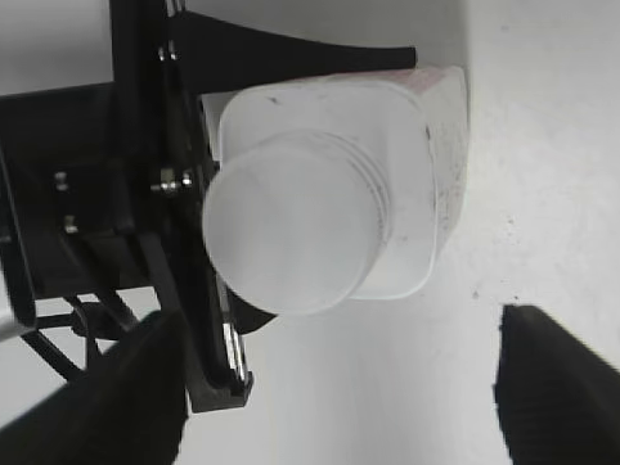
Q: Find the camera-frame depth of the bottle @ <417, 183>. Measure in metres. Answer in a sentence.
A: The bottle @ <417, 183> sits 0.16 metres from the camera.
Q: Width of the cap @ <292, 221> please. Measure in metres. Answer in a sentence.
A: To fit around the cap @ <292, 221>, the fingers should spread 0.04 metres.
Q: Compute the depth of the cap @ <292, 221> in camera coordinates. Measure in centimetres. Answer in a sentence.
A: The cap @ <292, 221> lies at roughly 14 centimetres from the camera.
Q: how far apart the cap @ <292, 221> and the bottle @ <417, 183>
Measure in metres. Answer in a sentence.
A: The estimated distance from the bottle @ <417, 183> to the cap @ <292, 221> is 0.04 metres.
